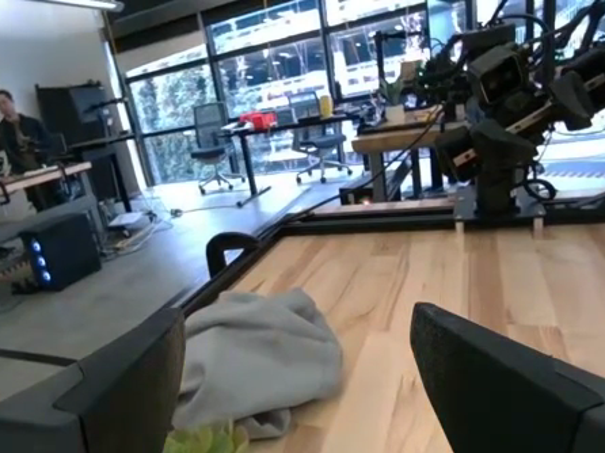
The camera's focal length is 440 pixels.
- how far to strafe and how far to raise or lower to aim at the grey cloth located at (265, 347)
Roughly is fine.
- left 0.00 m, then down 0.16 m
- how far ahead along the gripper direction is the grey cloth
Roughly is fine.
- 0.24 m
